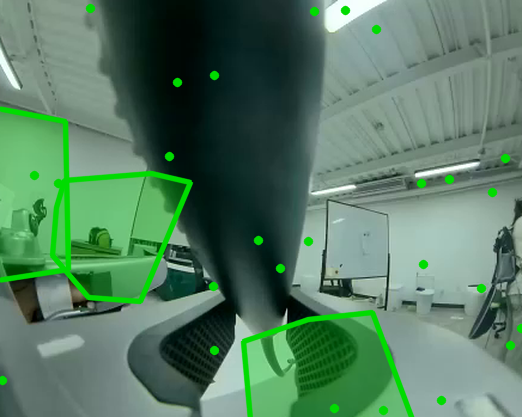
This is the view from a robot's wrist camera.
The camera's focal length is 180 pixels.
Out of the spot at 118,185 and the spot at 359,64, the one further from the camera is the spot at 118,185.
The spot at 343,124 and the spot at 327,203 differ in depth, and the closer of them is the spot at 327,203.
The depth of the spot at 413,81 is 1.19 m.
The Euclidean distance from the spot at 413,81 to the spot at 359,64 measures 0.55 m.
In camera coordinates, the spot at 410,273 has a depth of 3.22 m.
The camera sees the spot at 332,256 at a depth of 1.86 m.
